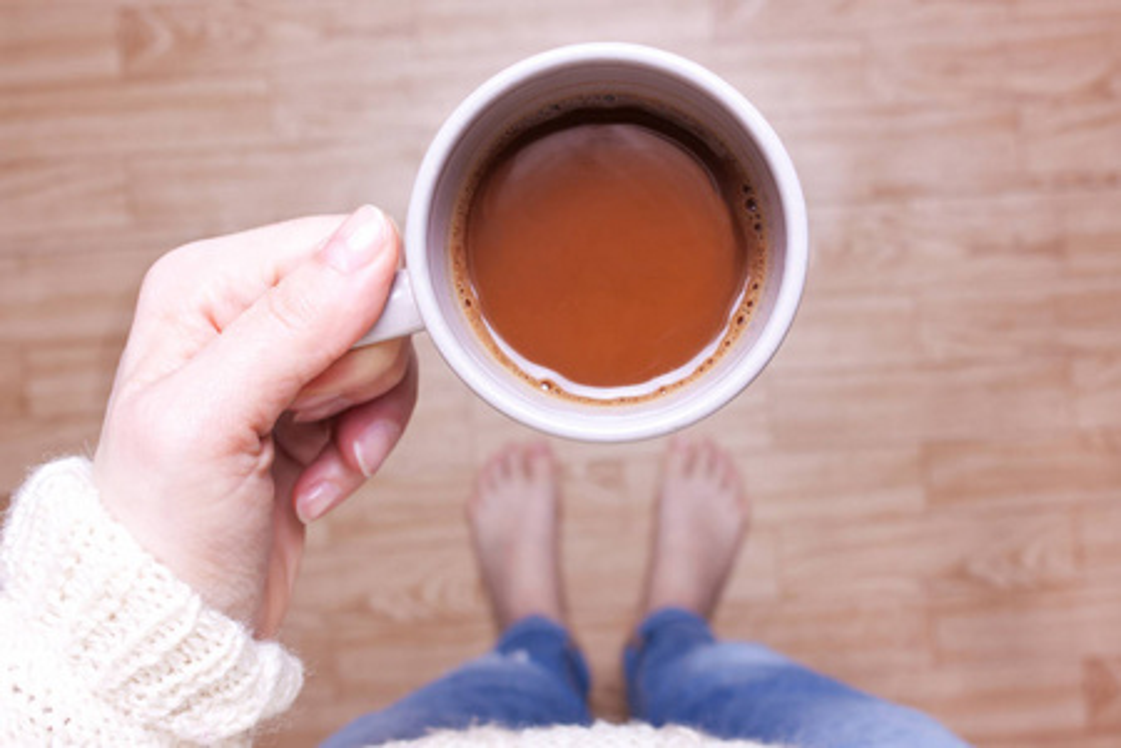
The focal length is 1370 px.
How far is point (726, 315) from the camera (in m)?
0.326
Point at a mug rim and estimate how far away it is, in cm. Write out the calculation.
Pixel: (641, 417)
Opposite edges: (437, 138), (780, 342)
Size in pixels = sqrt((780 - 437)^2 + (342 - 138)^2) = 399 px
True size ≈ 8.4 cm
Distance from the camera = focal length * true size / size in pixels = 1370 * 8.4 / 399 = 28.8 cm
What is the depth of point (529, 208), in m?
0.332
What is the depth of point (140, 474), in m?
0.318
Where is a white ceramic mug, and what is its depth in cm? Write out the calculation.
Pixel: (529, 98)
Opposite edges: (359, 342), (793, 168)
Size in pixels = sqrt((793 - 359)^2 + (342 - 168)^2) = 468 px
True size ≈ 10.0 cm
Distance from the camera = focal length * true size / size in pixels = 1370 * 10.0 / 468 = 29.3 cm
